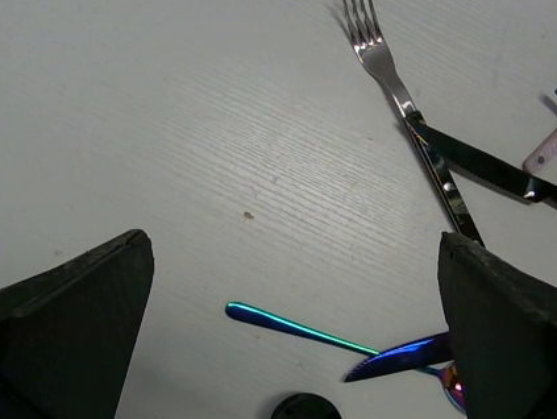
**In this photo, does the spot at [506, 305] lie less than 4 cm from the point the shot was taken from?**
no

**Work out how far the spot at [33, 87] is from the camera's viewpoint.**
about 34 cm

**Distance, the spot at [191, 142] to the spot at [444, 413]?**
about 25 cm

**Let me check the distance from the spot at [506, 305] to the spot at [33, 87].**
about 33 cm

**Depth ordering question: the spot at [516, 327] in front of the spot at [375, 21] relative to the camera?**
yes

